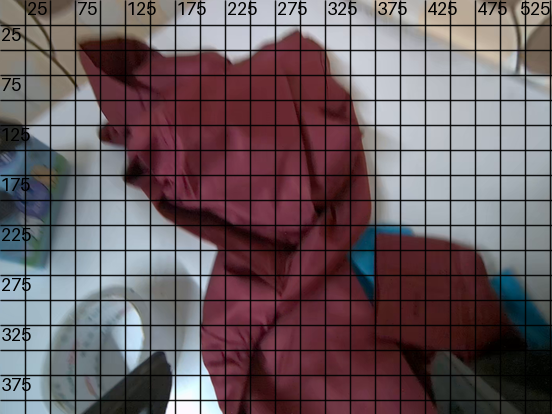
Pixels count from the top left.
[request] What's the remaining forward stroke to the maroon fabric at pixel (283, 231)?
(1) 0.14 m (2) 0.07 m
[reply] (1) 0.14 m
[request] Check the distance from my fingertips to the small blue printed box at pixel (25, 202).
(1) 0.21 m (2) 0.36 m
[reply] (2) 0.36 m
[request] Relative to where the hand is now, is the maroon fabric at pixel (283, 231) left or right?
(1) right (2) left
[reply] (2) left
